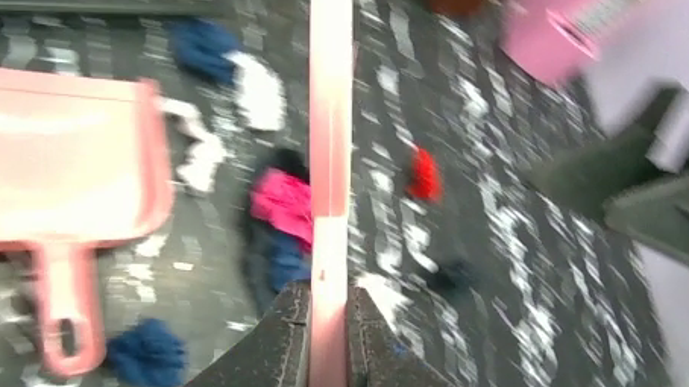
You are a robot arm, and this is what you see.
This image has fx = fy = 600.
To slide the pink dustpan at (41,164) away from the dark blue scrap at (146,354), which way should I push it, right or left, from the camera's view? Return JSON.
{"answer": "left"}

Does nudging the pink dustpan at (41,164) on its left side, as the camera sees it, move it closer or farther, relative to the dark blue scrap at (146,354)? Return JSON.
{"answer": "closer"}

